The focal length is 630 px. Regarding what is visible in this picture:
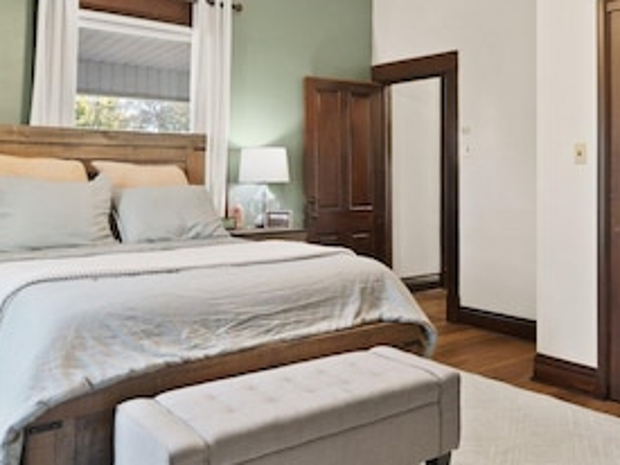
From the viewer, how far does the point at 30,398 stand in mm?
1926

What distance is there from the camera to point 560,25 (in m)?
3.39

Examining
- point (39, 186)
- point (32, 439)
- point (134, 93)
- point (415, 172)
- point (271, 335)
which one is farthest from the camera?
point (415, 172)

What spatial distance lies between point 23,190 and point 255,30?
2.37 m

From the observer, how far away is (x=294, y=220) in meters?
5.37

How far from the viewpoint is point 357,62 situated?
569cm

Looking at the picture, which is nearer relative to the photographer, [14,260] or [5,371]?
[5,371]

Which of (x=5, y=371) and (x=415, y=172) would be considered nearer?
(x=5, y=371)

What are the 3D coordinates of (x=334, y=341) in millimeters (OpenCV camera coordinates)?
(115, 444, 2625)

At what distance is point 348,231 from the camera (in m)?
5.57

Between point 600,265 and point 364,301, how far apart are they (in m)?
1.41

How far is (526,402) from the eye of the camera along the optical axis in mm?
3212

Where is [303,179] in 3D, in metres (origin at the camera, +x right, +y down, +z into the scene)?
(-0.03, -0.46, 5.39)

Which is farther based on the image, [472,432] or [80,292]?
[472,432]

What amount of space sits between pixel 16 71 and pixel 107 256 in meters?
1.83

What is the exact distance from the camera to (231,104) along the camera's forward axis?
499 cm

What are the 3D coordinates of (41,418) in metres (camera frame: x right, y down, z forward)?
(-0.77, 0.54, 1.96)

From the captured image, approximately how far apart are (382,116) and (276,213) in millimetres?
1521

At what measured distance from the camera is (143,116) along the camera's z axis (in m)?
4.61

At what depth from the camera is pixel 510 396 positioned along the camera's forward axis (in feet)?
10.9

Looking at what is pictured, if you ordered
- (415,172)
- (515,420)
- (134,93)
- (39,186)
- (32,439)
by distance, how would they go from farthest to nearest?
(415,172)
(134,93)
(39,186)
(515,420)
(32,439)

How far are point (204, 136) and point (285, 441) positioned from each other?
10.3 feet

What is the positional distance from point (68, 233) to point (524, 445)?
250 cm
